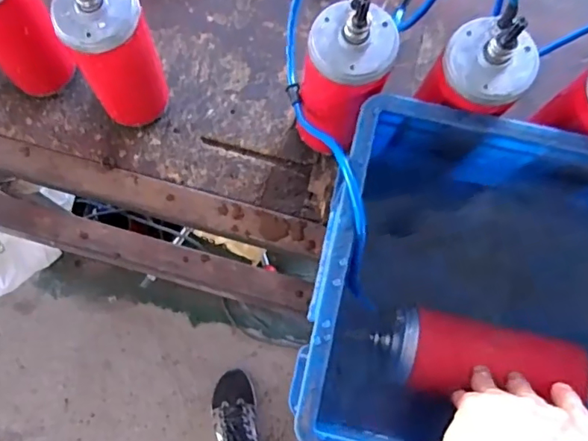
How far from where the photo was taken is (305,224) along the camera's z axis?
0.574 m

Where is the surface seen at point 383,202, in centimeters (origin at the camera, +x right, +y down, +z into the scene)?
(8.8, -1.7, 53.6)

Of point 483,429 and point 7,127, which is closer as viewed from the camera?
point 483,429

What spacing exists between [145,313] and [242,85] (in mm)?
836

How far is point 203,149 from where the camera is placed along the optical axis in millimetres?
588

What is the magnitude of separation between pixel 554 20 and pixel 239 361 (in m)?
0.961

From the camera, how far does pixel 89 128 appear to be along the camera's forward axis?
0.576 m

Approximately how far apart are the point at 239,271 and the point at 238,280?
0.010 m

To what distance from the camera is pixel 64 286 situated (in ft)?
4.153

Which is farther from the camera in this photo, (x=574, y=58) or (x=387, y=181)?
(x=574, y=58)

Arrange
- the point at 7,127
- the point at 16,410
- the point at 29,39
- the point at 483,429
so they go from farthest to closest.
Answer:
the point at 16,410
the point at 7,127
the point at 29,39
the point at 483,429

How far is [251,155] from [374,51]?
0.669 ft

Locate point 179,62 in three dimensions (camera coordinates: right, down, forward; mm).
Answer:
(-138, -188, 611)

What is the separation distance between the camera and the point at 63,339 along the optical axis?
1.248 meters

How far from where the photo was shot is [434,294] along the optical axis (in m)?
0.544

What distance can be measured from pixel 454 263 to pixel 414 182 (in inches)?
3.60

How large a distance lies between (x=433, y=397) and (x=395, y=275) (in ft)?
0.404

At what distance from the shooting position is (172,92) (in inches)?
23.75

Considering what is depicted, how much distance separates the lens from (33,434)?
1.183 m

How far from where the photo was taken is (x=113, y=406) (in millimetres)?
1218

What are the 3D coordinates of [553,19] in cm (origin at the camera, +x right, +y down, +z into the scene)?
(31.4, -24.6, 68.2)

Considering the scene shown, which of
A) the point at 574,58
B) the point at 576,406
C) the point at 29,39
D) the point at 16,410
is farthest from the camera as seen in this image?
the point at 16,410

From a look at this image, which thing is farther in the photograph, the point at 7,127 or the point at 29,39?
the point at 7,127
